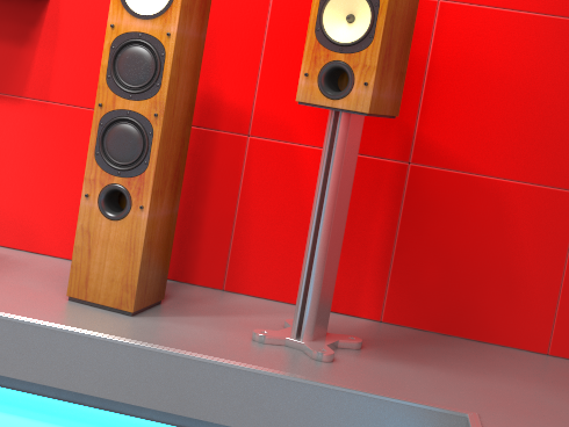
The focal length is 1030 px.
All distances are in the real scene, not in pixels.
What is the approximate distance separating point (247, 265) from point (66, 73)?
0.85m

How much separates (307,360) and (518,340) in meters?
0.85

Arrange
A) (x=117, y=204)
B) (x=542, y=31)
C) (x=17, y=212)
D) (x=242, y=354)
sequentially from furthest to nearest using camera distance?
1. (x=17, y=212)
2. (x=542, y=31)
3. (x=117, y=204)
4. (x=242, y=354)

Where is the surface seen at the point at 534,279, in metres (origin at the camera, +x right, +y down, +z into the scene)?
(0.74, 0.19, 3.20)

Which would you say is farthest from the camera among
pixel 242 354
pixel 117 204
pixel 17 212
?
pixel 17 212

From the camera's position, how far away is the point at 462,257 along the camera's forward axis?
321cm

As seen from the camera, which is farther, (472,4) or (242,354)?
(472,4)

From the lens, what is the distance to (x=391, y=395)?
8.18ft

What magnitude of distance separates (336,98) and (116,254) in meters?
0.72

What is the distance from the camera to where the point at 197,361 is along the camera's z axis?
250cm

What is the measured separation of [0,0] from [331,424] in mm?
1742

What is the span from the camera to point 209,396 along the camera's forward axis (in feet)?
8.25

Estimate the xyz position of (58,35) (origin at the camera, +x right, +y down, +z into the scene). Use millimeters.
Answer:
(-725, -573, 3242)

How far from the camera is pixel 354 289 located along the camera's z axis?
3.25 meters

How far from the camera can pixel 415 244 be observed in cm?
322

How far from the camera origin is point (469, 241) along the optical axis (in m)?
3.20

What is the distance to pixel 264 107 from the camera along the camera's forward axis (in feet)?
10.5

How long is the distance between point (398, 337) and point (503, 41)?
3.05 ft

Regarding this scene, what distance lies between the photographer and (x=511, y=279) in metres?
3.20

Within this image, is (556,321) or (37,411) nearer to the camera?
(37,411)

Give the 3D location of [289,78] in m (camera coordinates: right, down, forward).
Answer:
(0.02, -0.42, 3.19)

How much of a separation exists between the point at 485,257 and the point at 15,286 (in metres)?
1.41
